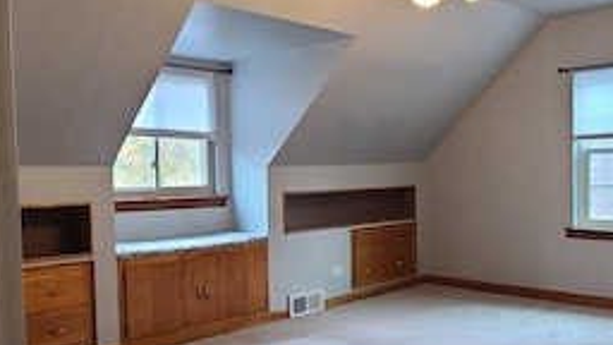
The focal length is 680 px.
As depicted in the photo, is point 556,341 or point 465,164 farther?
point 465,164

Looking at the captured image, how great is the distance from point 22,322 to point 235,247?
272cm

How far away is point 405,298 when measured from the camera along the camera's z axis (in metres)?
5.94

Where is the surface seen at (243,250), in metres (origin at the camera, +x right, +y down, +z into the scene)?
(-0.44, 0.59, 5.18)

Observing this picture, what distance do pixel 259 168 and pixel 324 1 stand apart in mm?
1678

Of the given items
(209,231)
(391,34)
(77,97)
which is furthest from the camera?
(209,231)

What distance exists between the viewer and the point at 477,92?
5965 mm

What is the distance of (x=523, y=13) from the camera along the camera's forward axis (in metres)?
5.24

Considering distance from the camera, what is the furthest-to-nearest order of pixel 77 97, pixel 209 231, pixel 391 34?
pixel 209 231
pixel 391 34
pixel 77 97

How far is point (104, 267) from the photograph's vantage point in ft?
14.6

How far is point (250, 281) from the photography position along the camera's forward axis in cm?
521

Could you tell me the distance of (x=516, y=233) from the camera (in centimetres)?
581

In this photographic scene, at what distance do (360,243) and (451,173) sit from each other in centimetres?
115

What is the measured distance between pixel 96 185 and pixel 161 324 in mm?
1024

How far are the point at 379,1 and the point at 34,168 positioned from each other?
2334mm

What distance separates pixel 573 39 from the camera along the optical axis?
17.4 feet

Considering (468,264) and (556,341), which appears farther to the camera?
(468,264)

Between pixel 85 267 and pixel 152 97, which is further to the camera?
pixel 152 97

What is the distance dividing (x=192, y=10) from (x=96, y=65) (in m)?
0.64

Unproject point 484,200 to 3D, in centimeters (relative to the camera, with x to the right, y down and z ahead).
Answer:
(166, 26, 606)

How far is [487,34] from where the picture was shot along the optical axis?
17.3 ft

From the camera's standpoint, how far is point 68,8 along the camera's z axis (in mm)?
3486

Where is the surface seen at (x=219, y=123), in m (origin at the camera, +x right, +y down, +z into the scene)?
(-0.67, -0.39, 5.72)
